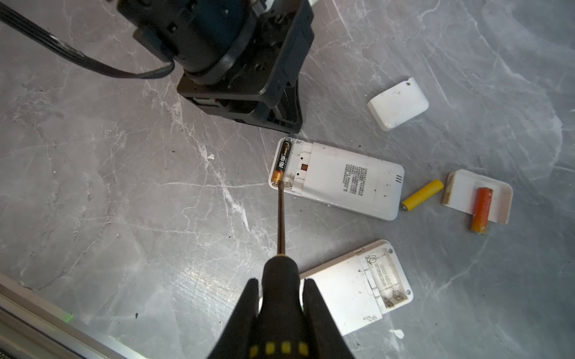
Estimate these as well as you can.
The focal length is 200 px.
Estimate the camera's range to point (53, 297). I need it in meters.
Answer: 0.211
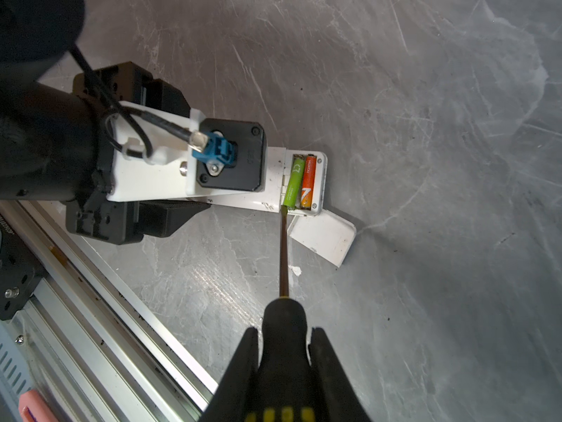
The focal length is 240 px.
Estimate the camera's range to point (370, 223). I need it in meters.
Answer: 0.212
